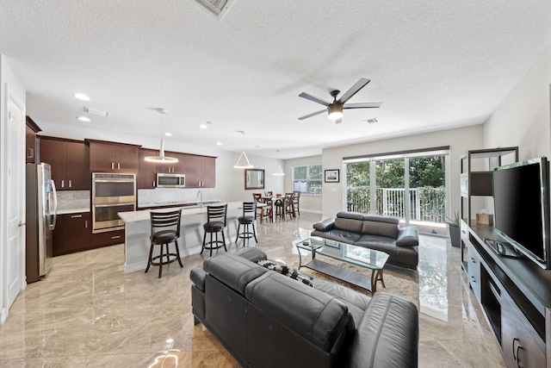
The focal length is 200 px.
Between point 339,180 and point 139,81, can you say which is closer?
point 139,81

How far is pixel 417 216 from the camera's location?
5305 millimetres

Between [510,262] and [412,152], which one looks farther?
[412,152]

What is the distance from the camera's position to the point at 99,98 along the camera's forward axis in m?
2.93

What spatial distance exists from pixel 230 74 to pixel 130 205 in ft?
13.2

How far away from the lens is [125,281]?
2.79 metres

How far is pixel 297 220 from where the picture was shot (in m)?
7.14

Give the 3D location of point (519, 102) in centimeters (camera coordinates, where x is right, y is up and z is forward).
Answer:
(306, 103, 247)

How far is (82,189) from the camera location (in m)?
4.20

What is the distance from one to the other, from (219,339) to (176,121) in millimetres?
3807

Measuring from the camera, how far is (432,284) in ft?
8.68

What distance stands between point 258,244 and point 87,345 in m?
3.01

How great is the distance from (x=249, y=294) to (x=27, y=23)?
2.69 m

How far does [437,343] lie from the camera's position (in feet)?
5.59

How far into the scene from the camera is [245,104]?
317 centimetres

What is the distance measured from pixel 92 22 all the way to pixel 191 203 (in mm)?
4934

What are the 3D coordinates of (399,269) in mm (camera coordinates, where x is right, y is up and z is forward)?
(1949, -1344, 3107)

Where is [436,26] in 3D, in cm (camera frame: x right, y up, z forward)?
(129, 127, 159)

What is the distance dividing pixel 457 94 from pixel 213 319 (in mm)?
4080

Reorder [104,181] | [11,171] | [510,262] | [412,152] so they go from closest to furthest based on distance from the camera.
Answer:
1. [510,262]
2. [11,171]
3. [104,181]
4. [412,152]

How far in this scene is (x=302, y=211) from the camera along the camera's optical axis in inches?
360

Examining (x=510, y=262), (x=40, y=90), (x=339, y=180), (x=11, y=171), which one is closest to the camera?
(x=510, y=262)

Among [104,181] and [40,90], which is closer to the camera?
[40,90]
